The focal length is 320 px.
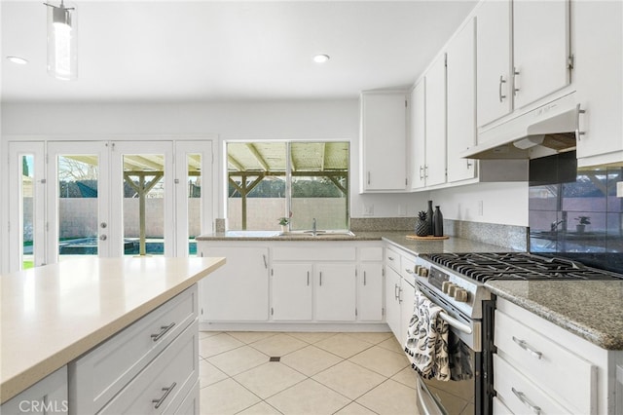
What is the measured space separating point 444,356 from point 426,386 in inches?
16.9

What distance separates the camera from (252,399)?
206 centimetres

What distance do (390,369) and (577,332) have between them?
1854mm

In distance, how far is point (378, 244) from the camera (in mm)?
3107

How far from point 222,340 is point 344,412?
1.49 m

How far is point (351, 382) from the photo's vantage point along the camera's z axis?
2258 mm

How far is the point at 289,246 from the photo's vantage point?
3.16 metres

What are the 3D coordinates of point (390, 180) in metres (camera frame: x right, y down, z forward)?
(0.83, -0.28, 3.34)

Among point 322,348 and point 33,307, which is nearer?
point 33,307

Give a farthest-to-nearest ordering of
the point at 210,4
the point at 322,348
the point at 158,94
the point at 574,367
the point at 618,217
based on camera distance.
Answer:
the point at 158,94
the point at 322,348
the point at 210,4
the point at 618,217
the point at 574,367

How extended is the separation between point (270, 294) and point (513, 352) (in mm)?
2361

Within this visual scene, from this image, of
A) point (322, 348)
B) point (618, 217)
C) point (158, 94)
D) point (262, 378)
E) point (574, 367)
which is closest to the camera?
point (574, 367)

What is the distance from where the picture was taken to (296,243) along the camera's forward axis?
3.15m

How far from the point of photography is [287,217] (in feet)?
12.4

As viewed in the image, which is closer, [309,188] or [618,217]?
[618,217]

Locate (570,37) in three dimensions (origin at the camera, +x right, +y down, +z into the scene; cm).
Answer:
(99, -65, 122)

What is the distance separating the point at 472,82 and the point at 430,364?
5.34ft

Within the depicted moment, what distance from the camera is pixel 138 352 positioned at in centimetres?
97

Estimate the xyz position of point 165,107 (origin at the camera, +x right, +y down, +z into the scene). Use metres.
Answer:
(-1.70, -1.16, 3.72)

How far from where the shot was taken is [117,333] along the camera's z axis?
865 millimetres

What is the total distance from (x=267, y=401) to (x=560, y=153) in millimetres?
2256

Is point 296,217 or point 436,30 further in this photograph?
point 296,217

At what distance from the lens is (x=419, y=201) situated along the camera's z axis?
11.9 ft
